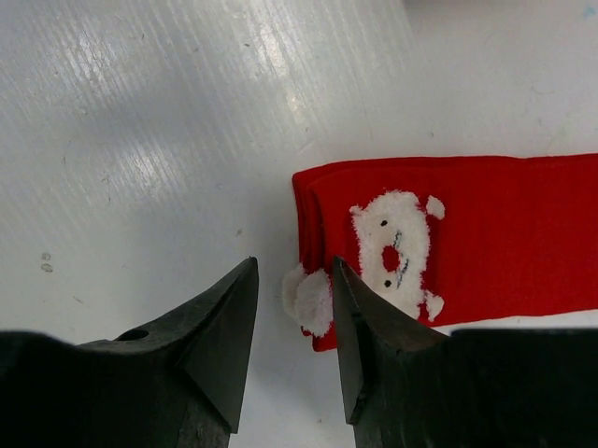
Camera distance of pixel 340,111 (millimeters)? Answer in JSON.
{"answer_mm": 162}

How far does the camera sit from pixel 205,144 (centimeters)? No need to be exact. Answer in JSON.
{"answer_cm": 16}

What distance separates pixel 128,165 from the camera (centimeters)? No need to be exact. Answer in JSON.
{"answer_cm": 15}

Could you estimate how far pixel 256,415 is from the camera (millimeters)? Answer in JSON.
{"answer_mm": 184}

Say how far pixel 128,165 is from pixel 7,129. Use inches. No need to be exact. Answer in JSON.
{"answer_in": 2}

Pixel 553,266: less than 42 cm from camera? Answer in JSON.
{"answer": true}

